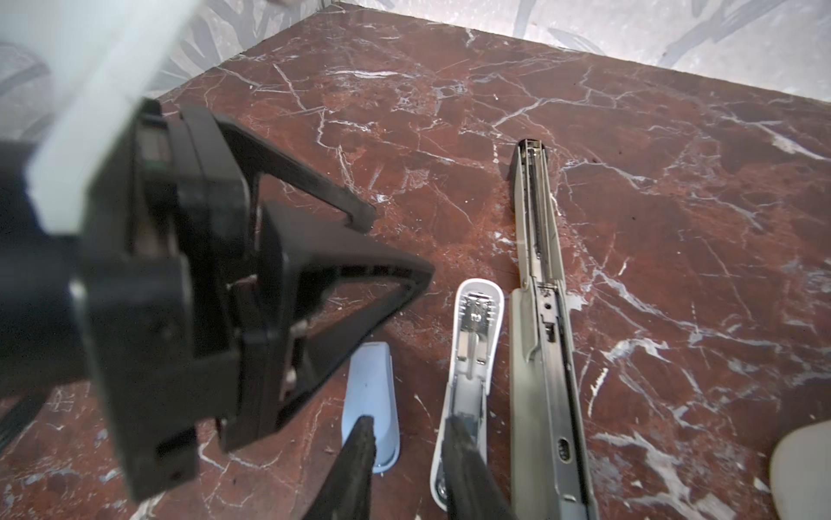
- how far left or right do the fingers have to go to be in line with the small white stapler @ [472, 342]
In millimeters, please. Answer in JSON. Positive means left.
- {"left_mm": -41}
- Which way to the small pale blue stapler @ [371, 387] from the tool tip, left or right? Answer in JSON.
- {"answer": "left"}
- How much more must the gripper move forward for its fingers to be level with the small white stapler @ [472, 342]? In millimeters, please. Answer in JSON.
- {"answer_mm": 71}
